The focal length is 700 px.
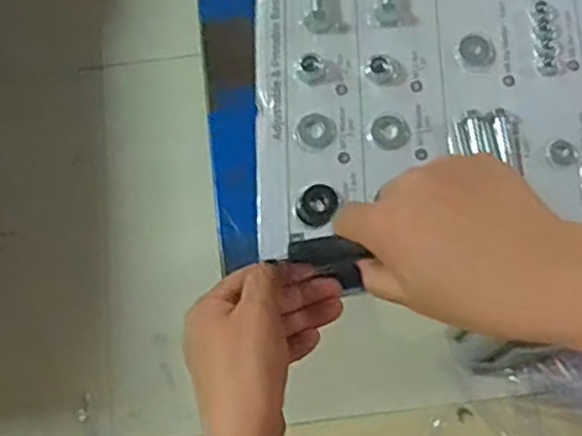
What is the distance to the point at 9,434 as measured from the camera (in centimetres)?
167.3

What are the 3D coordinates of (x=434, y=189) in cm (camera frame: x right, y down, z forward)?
(7.1, -1.4, 34.3)

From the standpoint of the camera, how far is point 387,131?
1.615ft

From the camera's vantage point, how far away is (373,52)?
20.14 inches

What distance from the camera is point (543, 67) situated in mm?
496

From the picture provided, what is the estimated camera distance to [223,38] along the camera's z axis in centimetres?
55.6

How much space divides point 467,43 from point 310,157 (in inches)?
5.57

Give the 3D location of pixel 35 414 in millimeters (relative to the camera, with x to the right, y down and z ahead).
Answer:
(-599, 461, 1688)

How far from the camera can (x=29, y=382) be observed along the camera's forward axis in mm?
1667

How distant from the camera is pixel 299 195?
1.607ft

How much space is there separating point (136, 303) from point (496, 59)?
3.911ft

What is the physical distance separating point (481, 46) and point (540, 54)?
0.043 meters

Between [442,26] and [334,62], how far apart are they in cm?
8.5

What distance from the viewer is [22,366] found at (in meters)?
1.665

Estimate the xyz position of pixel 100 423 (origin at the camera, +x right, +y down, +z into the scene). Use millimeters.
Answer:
(-396, 429, 1499)

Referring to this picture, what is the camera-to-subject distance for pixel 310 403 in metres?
1.410

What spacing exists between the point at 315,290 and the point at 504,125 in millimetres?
174
